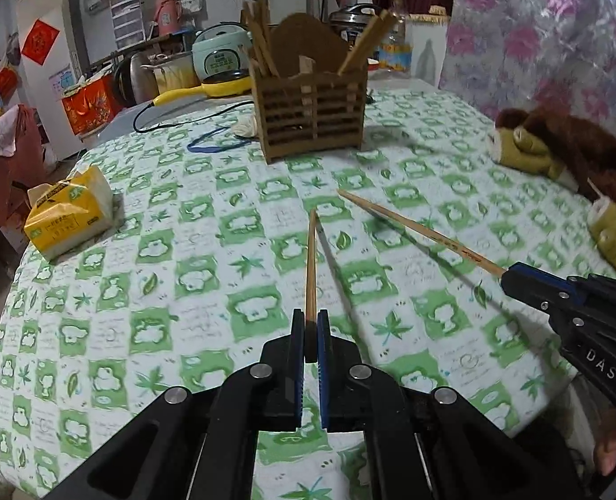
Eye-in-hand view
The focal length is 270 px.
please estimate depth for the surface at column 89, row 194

23.8 centimetres.

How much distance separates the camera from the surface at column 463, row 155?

36.9 centimetres.

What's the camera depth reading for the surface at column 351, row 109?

33.2 centimetres.

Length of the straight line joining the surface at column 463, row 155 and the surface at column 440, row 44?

65.7 centimetres.

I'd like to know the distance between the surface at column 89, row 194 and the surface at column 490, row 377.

43.2 centimetres.

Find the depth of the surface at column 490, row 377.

15.9 centimetres.

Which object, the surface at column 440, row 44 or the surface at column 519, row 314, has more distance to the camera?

The surface at column 440, row 44.

